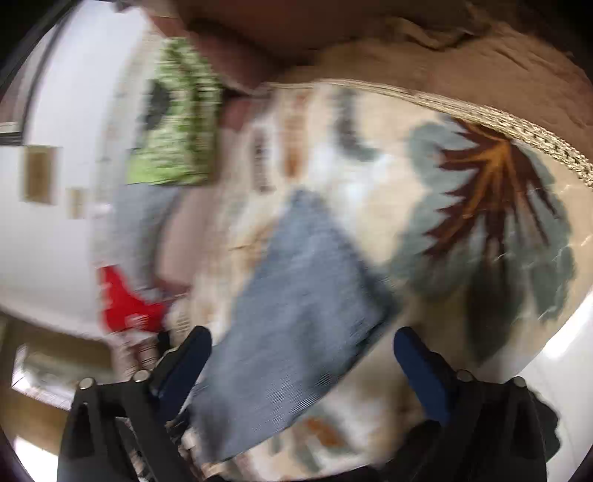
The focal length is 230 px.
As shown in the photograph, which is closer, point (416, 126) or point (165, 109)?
point (416, 126)

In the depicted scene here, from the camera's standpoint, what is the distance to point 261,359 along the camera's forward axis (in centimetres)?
24.8

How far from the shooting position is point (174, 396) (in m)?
0.067

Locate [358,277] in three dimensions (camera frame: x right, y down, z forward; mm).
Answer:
(41, 12, 156)

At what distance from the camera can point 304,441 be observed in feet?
0.569

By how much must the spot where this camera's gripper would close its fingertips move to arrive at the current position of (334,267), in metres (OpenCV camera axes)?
(0.025, -0.031, 0.048)

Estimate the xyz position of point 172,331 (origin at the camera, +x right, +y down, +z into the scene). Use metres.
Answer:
(-0.637, 0.349, 0.971)

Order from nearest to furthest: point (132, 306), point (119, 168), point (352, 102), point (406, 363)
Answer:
point (406, 363)
point (352, 102)
point (119, 168)
point (132, 306)

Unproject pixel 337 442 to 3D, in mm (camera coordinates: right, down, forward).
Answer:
(31, 147, 141)

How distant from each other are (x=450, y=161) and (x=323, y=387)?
18.8 centimetres

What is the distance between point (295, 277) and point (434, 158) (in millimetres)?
157

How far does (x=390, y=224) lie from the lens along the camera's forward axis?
0.141 metres

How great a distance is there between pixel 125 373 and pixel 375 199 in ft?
3.641

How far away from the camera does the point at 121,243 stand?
74.1 centimetres

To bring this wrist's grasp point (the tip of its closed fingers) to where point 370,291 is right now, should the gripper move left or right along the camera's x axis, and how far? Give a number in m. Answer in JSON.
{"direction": "right", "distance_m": 0.046}

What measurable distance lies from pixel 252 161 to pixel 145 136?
0.443 metres

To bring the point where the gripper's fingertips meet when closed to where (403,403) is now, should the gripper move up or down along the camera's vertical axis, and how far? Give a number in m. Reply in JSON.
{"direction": "down", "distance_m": 0.049}

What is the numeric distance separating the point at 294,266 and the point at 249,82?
0.602 metres

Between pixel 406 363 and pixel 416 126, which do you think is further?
pixel 416 126

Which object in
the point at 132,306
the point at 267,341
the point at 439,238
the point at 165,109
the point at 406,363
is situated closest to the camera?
the point at 406,363

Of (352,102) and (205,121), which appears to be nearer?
(352,102)

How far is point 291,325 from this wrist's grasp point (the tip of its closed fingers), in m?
0.087

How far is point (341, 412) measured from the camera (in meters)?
0.147

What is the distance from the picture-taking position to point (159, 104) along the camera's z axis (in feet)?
1.465

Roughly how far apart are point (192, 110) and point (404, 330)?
25.94 inches

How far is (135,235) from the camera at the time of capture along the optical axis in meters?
0.684

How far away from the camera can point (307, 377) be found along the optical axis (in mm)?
180
